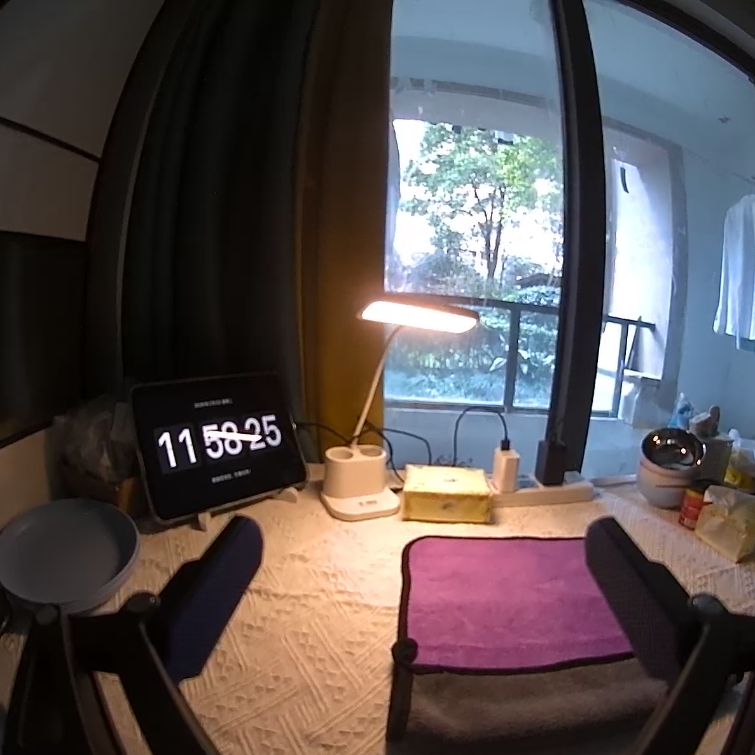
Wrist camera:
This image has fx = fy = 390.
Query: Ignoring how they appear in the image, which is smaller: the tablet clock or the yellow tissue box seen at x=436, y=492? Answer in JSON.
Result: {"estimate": "yellow tissue box"}
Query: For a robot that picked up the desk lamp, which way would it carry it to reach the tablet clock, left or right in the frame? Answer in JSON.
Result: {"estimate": "left"}
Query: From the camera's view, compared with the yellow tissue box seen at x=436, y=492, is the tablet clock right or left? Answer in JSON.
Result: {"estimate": "left"}
